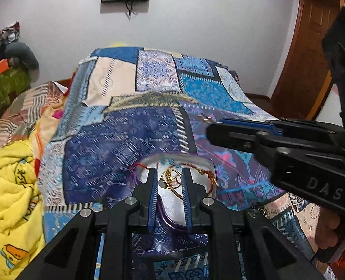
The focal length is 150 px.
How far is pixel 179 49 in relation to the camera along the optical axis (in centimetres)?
124.9

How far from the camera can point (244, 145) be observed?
9.2cm

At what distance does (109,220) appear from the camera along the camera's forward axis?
61mm

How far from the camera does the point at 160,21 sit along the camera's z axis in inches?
39.50

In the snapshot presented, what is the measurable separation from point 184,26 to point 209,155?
4.458 ft

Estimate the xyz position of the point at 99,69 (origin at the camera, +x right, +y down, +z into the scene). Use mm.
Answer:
(-261, -252, 451)

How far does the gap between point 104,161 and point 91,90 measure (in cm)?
30.9

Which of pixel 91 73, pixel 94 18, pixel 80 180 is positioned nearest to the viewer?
pixel 80 180

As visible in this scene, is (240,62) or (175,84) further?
(240,62)

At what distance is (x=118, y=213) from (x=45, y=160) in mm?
245

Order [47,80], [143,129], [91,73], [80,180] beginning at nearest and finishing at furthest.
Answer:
[80,180], [143,129], [91,73], [47,80]

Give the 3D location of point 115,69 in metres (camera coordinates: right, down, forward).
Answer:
(-0.216, -0.269, 0.496)

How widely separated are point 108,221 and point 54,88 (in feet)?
2.99

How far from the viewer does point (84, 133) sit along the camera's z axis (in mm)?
215

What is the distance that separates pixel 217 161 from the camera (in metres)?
0.23

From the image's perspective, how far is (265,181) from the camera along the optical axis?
231 millimetres

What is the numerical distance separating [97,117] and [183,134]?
160 millimetres

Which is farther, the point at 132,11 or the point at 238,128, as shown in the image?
the point at 132,11

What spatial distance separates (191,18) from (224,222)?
151.0 centimetres

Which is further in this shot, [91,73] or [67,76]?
[67,76]

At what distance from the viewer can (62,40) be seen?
0.84 m

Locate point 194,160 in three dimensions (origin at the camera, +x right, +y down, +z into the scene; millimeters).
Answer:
(28, 27, 193)

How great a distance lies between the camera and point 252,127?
0.307ft
